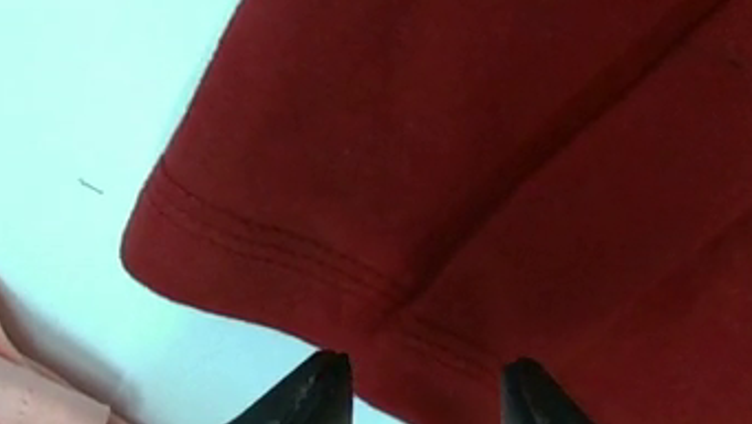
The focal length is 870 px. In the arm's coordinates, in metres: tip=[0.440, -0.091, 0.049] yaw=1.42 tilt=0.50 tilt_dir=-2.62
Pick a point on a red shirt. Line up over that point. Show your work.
Red shirt: pixel (695, 67)
Where the gripper would land: (461, 299)
Offset right in the picture ≈ 0.039 m
Offset up in the picture ≈ 0.049 m
Picture right, in the arm's axes = (cos(yaw), sin(yaw)) = (cos(1.42), sin(1.42)) = (0.150, 0.989)
Picture up, in the arm's axes = (-sin(yaw), cos(yaw)) = (-0.989, 0.150)
Move = offset right × picture right + offset up × picture up = 0.039 × (0.150, 0.989) + 0.049 × (-0.989, 0.150) = (-0.043, 0.046) m
Target = tip + move = (0.440, -0.091) + (-0.043, 0.046) = (0.397, -0.045) m
Distance to move = √((-0.043)² + 0.046²) = 0.063 m
Lined up already (within 0.02 m)? 0.063 ≥ 0.02, so no
